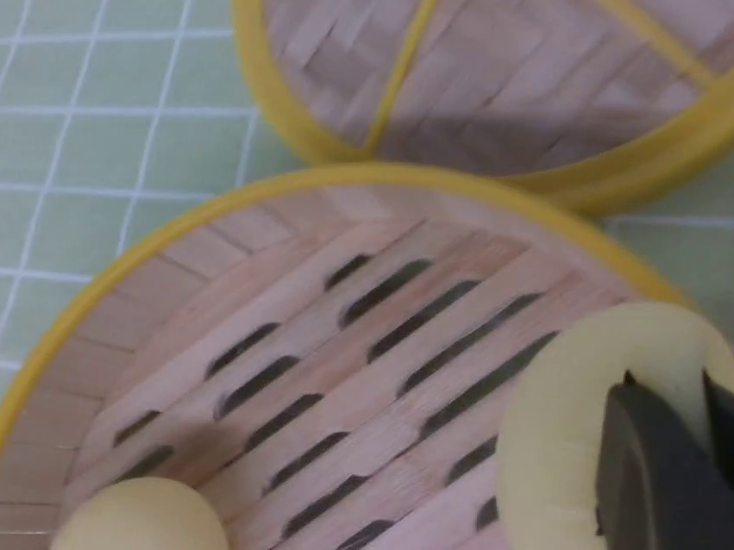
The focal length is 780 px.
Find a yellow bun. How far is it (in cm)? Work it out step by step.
Position in the image: (149, 514)
Opposite edges: (73, 513), (216, 513)
Size in pixels = 216 − 73 = 143 px
True size ≈ 4.2 cm
Distance from the camera = focal length × true size / size in pixels = 780 × 4.2 / 143 = 22.9 cm
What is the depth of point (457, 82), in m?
0.276
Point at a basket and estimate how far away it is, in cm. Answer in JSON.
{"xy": [563, 61], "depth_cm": 26.4}
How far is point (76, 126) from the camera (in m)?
0.370
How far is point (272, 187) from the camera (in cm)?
23.8
